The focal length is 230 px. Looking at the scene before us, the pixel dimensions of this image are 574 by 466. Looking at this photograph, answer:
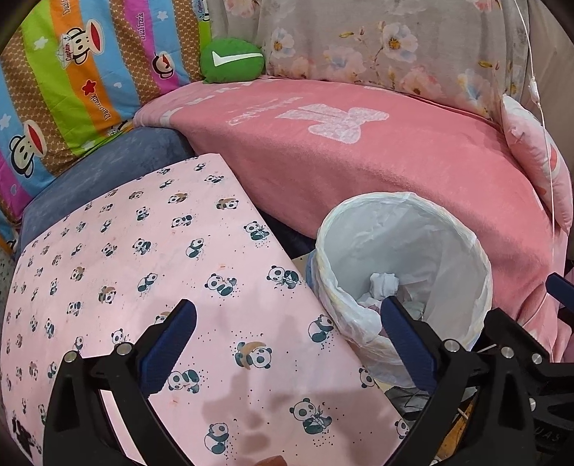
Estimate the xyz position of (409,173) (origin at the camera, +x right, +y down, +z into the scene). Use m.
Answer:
(0.197, -0.097, 0.324)

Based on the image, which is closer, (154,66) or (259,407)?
(259,407)

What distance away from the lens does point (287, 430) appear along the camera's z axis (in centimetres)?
13.7

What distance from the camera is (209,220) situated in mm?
318

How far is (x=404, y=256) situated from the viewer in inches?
14.79

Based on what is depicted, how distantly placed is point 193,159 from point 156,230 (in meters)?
0.229

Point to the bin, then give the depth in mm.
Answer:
[480,251], 232 mm

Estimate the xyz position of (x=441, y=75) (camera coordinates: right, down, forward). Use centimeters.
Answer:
(58.2, -59.7, 55.8)

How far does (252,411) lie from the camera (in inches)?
5.91

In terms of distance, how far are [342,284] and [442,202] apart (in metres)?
0.233

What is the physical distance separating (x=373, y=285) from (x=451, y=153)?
1.086ft

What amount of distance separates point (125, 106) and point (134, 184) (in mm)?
681

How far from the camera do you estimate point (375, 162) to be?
34.7 cm

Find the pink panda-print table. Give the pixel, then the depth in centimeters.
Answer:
(135, 251), 28.2 centimeters

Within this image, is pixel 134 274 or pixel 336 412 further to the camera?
pixel 134 274

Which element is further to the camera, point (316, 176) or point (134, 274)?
point (316, 176)

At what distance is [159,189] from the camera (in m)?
0.387

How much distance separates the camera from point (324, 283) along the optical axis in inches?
8.74

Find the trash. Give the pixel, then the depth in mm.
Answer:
[384,284], 397 mm

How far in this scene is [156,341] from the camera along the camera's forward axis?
71mm
